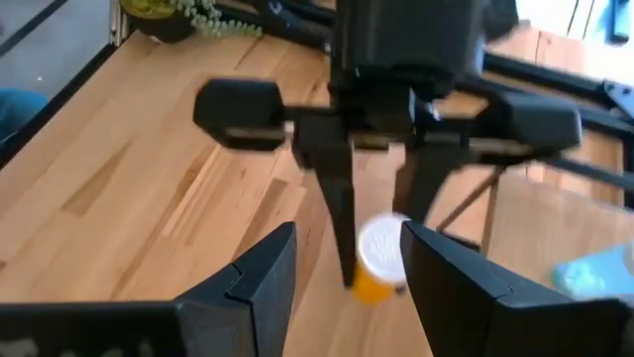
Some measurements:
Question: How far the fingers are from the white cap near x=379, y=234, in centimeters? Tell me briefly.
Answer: Measured from the fingertips, the white cap near x=379, y=234 is 1.5 centimeters away.

